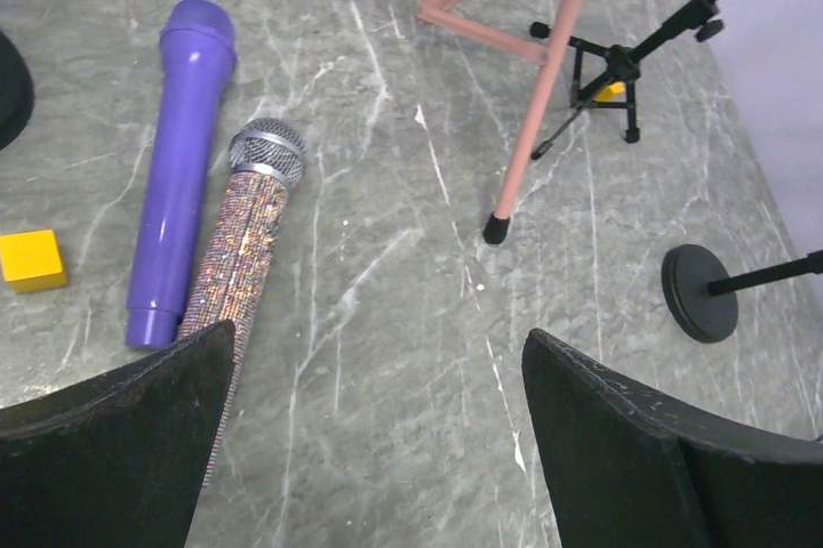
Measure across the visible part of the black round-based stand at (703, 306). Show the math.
Physical size ≈ 11.0 cm
Opposite edges: (683, 246), (715, 341)
Size in the image = √((715 − 683)² + (341 − 246)²) = 100 px
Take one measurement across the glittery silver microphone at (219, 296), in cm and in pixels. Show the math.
Physical size ≈ 3.7 cm
Opposite edges: (193, 289), (256, 307)
Size in the image = √((256 − 193)² + (307 − 289)²) = 66 px
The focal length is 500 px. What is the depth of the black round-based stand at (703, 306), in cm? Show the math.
Depth = focal length × physical size ÷ size in the image = 500 × 11.0 ÷ 100 = 55.0 cm
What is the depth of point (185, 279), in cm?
28.6
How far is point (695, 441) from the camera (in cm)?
6.7
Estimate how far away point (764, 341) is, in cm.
60.2
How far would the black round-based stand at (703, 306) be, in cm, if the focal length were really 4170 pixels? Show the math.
Depth = focal length × physical size ÷ size in the image = 4170 × 11.0 ÷ 100 = 458.7 cm
